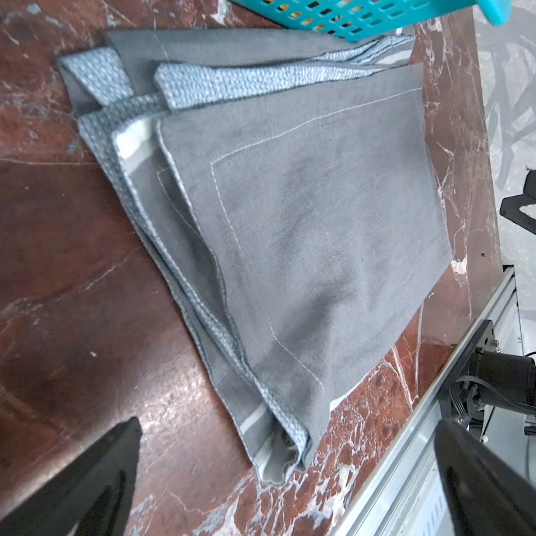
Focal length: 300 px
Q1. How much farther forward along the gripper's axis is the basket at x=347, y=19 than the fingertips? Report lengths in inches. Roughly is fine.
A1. About 6 inches.

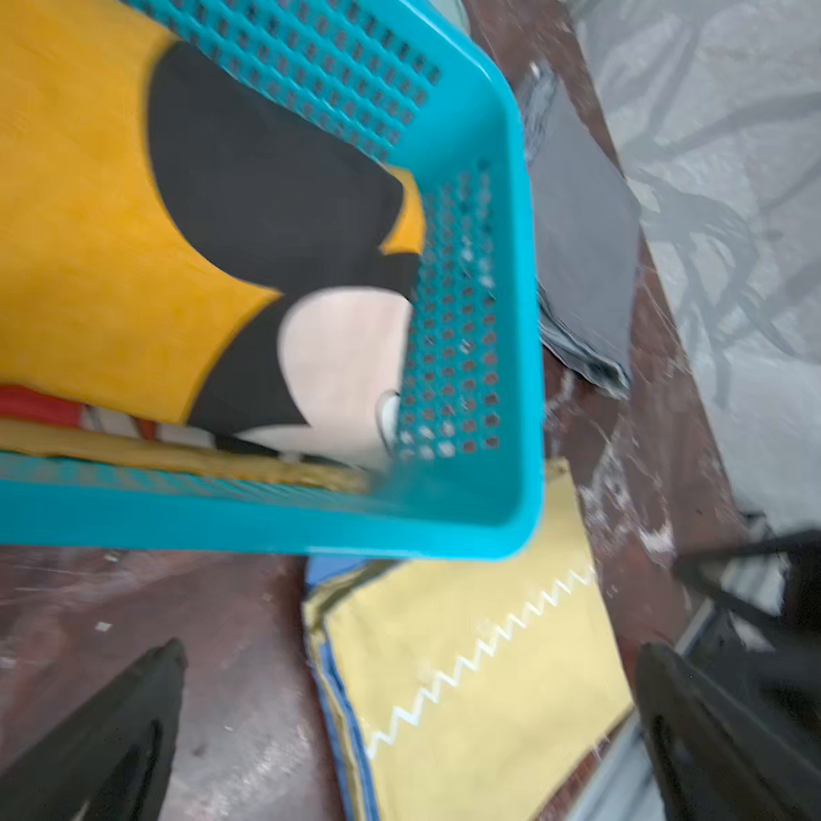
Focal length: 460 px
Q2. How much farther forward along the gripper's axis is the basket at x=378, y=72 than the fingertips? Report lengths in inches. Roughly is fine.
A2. About 10 inches.

